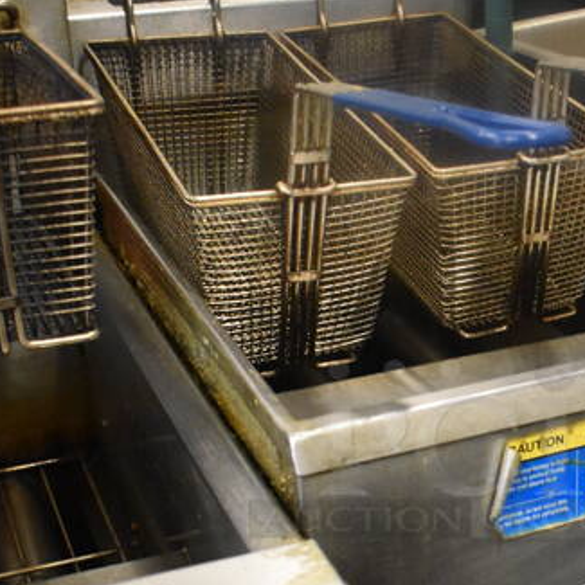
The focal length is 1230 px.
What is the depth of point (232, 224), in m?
0.94
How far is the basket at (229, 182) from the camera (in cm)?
101.7
